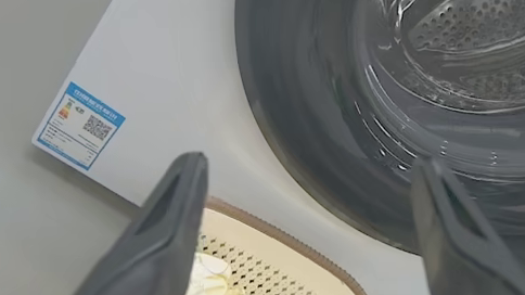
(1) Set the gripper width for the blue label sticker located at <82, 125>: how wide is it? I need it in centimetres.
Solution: Maybe 6.2 centimetres.
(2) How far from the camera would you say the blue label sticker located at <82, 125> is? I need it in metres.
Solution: The camera is 0.559 metres from the blue label sticker located at <82, 125>.
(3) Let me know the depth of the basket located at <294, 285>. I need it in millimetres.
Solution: Its depth is about 613 millimetres.
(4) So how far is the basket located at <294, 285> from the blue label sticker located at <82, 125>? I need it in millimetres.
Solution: That's roughly 292 millimetres.
